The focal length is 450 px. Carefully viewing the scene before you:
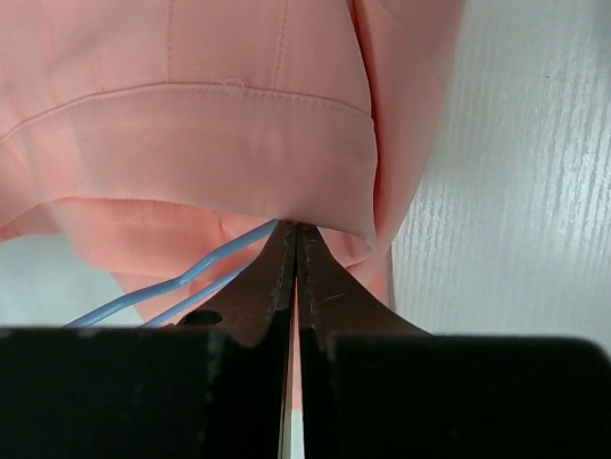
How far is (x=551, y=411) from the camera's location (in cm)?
3.3

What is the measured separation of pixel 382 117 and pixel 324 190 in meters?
0.038

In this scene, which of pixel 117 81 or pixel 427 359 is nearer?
pixel 427 359

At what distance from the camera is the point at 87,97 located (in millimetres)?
212

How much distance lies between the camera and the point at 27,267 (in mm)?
319

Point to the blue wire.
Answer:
(190, 279)

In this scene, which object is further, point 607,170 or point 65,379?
point 607,170

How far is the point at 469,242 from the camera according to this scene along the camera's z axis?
0.185 meters

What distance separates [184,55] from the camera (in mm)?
181

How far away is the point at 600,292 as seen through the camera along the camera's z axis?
7.08 inches

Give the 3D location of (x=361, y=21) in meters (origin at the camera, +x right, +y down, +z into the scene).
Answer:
(0.021, -0.077, 0.162)

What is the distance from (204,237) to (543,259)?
15.8 centimetres

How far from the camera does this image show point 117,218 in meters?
0.230

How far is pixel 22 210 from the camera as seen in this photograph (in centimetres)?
26.0

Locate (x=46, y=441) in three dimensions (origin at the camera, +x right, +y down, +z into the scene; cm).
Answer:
(-2.0, 1.6, 3.3)

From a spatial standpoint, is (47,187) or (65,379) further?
(47,187)

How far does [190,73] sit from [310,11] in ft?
0.185
